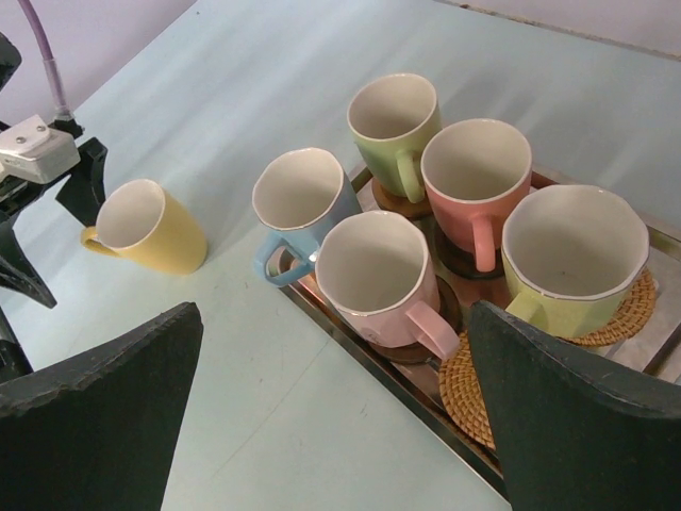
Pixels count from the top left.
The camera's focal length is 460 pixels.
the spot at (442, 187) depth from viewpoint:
14.9 inches
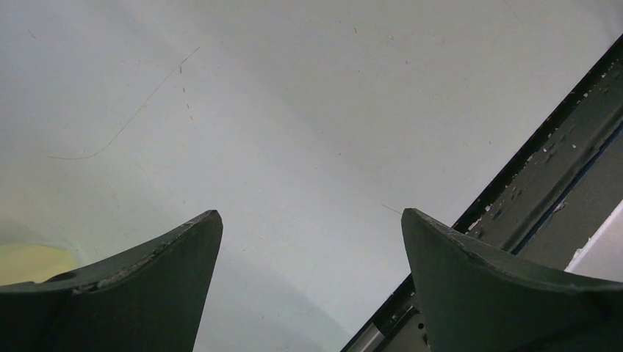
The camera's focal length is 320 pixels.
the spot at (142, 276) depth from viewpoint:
3.2 inches
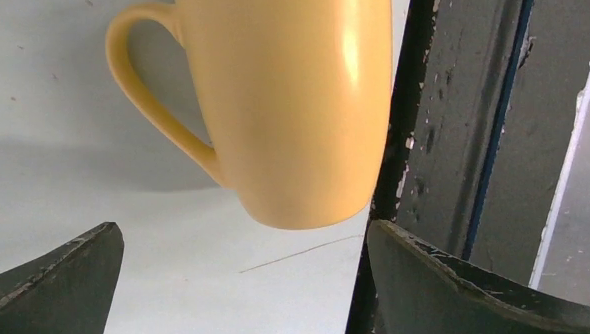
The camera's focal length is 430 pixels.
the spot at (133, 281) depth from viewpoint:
8.3 inches
